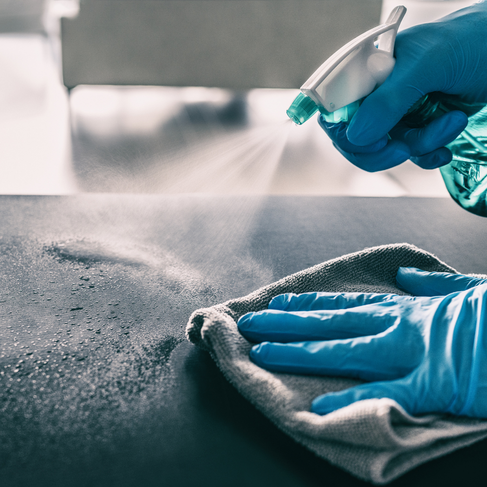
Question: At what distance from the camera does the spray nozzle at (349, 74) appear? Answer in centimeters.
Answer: I'd estimate 44.1 centimeters.

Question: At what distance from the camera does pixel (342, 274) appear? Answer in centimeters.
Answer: I'd estimate 46.7 centimeters.

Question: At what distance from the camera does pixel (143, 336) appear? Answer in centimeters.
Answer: I'd estimate 41.9 centimeters.

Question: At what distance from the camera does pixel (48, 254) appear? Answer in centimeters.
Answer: I'd estimate 50.5 centimeters.

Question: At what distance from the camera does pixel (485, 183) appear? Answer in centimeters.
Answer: I'd estimate 52.7 centimeters.

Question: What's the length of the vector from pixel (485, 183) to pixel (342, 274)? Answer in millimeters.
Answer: The distance is about 148 millimeters.

